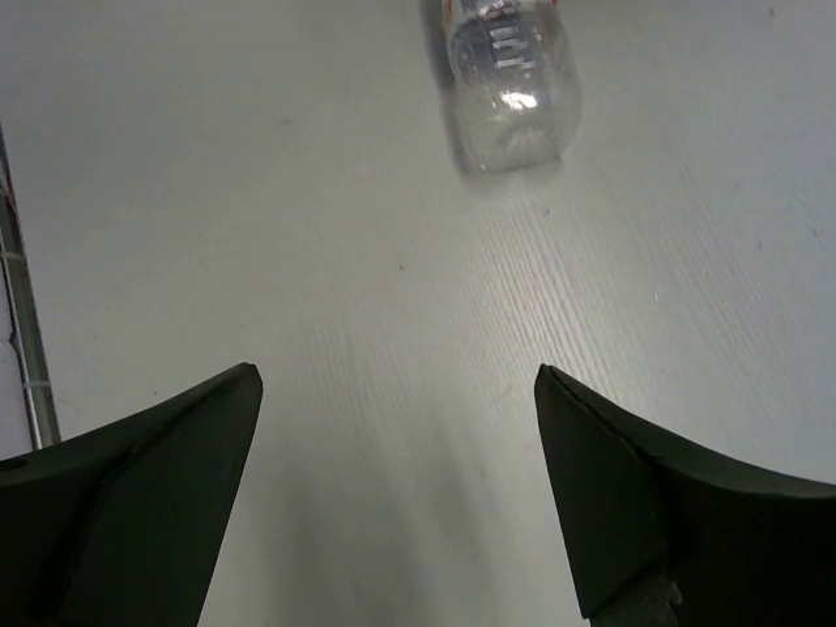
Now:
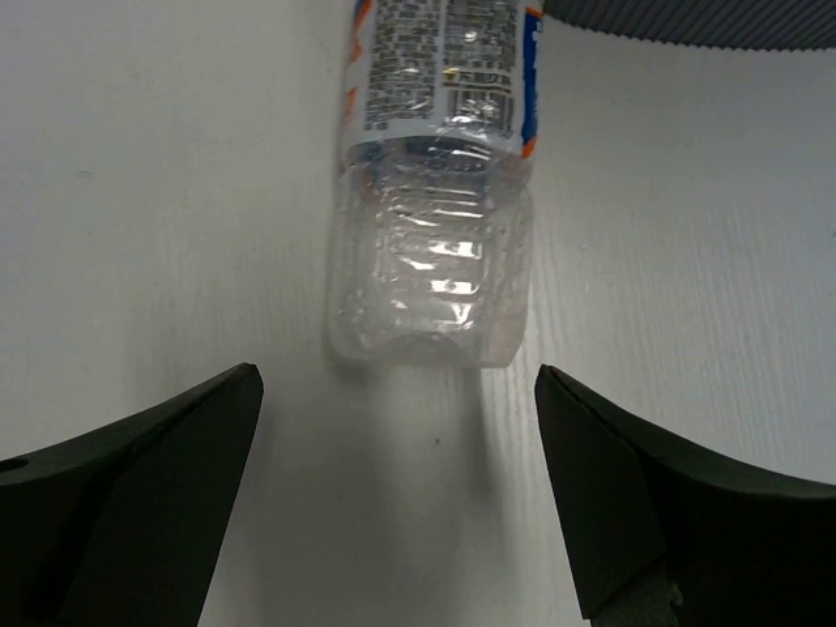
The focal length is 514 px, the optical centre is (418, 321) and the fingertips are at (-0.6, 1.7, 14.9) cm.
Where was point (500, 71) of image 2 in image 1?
out of view
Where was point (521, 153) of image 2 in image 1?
[551, 3]
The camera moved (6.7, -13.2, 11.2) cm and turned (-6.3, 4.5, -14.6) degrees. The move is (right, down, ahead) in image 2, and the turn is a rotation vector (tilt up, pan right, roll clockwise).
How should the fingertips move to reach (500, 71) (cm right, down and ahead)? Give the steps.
In image 1: out of view, so can't triangulate
Estimated depth ~ 15.7 cm
Right of the camera = (x - centre x) * depth / focal length = (500 - 418) * 15.7 / 514 = 2.5 cm
Down from the camera = (y - centre y) * depth / focal length = (71 - 321) * 15.7 / 514 = -7.6 cm
From the fingertips = (right, down, depth) - fingertips = (2.5, -7.6, 15.7) - (-0.6, 1.7, 14.9) = (3.1, -9.3, 0.8) cm
Would closing now pinch that exact spot? no
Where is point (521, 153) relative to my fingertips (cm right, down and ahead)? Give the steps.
In image 1: (551, 3)
Lens distortion: small
Without the rotation = (551, 3) rotated by (6.3, -4.5, 14.6) degrees = (604, -29)
Shift in y = -29 - 153 = -182 px
Pixels from centre = -29 - 321 = -350 px
Depth = (focal length * move down - pixels from centre * move ahead) / shift = (514 * (-13.2) - (-350) * 11.2) / (-182) = (-6784.8 - (-3920)) / (-182) = -2864.8 / (-182) = 15.7 cm
Right of the camera = (x - centre x) * depth / focal length = (521 - 418) * 15.7 / 514 = 3.1 cm
Down from the camera = (y - centre y) * depth / focal length = (153 - 321) * 15.7 / 514 = -5.1 cm
From the fingertips = (right, down, depth) - fingertips = (3.1, -5.1, 15.7) - (-0.6, 1.7, 14.9) = (3.7, -6.8, 0.8) cm
Would closing now pinch that exact spot? no
